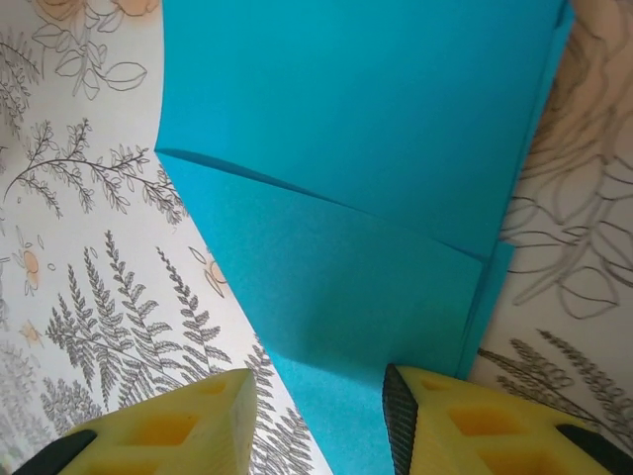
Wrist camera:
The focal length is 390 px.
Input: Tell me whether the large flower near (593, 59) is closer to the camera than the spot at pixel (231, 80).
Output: Yes.
